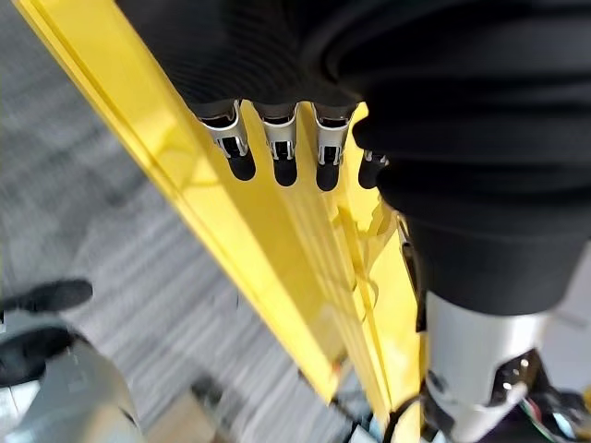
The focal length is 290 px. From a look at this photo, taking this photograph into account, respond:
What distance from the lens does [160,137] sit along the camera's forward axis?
0.475 m

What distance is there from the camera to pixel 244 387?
1128mm

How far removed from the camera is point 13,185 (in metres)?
0.521

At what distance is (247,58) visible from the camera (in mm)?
70

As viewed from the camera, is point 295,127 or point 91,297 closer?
point 295,127

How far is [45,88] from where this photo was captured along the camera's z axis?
20.50 inches

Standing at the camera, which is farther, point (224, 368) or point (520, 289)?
point (224, 368)

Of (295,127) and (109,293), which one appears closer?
(295,127)

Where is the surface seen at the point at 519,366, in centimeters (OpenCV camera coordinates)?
(5.9, 3.4, 7.9)

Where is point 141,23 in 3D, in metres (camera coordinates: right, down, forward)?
(-0.037, -0.049, 0.066)

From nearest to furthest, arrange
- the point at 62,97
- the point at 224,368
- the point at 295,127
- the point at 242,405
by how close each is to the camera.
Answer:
the point at 295,127
the point at 62,97
the point at 224,368
the point at 242,405

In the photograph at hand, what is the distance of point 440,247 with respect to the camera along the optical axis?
0.067 metres

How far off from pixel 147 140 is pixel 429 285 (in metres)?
0.506

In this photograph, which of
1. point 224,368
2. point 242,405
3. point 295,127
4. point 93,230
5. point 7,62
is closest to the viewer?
point 295,127

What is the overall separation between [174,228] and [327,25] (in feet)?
2.570

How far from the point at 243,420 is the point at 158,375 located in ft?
1.665

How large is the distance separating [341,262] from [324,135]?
11.3 cm

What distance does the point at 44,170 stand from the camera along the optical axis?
0.547 metres

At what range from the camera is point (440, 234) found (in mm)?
65

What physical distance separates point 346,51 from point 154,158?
0.502m

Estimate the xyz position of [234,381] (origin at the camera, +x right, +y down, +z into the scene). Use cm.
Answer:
(-25.1, 52.7, 107.6)

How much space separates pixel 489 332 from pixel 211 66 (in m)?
0.099

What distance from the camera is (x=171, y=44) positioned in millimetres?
71
